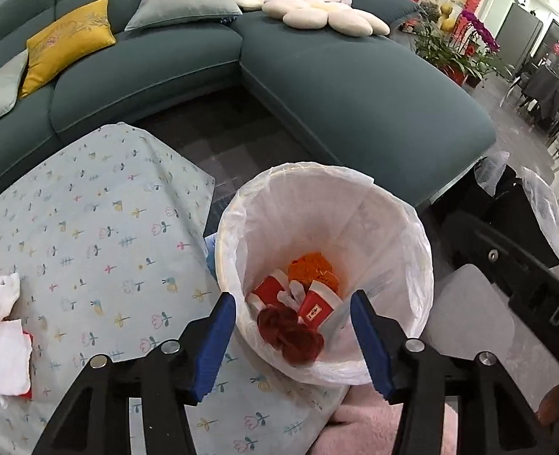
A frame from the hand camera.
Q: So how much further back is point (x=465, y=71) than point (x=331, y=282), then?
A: 26in.
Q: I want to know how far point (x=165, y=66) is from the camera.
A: 26in.
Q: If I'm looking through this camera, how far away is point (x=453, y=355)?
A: 16in.
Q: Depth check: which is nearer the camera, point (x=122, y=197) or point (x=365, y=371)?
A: Point (x=365, y=371).
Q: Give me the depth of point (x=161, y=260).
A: 11in.
